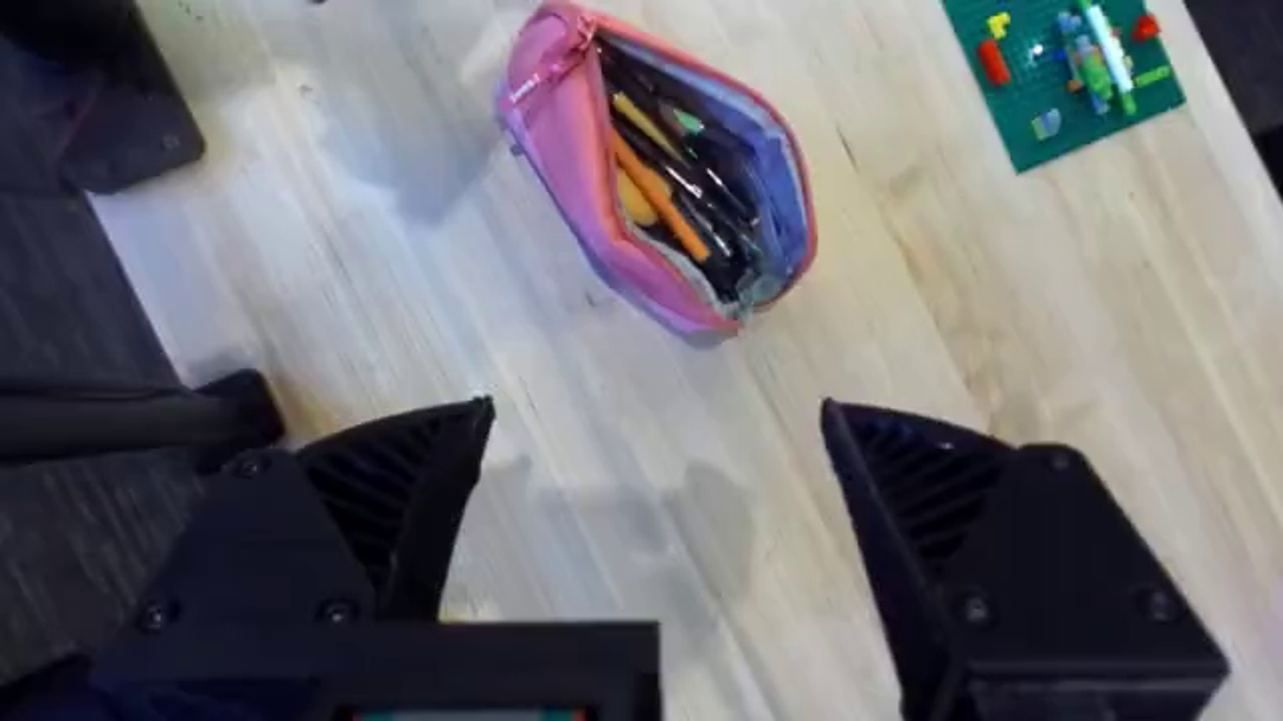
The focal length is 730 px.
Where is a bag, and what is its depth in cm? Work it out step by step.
Location: (710, 273)
Endpoints: (568, 221), (746, 88)
Span in the image = sqrt((746 - 568)^2 + (221 - 88)^2) = 222 px
Real span ≈ 12.6 cm
Distance = focal length * real span / span in the image = 730 * 12.6 / 222 = 41.4 cm
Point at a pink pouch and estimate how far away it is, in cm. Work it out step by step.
Location: (554, 113)
Endpoints: (509, 64), (803, 274)
Span in the image = sqrt((803 - 509)^2 + (274 - 64)^2) = 361 px
Real span ≈ 21.4 cm
Distance = focal length * real span / span in the image = 730 * 21.4 / 361 = 43.3 cm
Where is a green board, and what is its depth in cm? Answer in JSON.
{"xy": [1035, 93], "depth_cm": 53.9}
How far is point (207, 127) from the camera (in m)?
0.441
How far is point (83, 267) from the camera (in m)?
1.197
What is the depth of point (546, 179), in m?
0.454
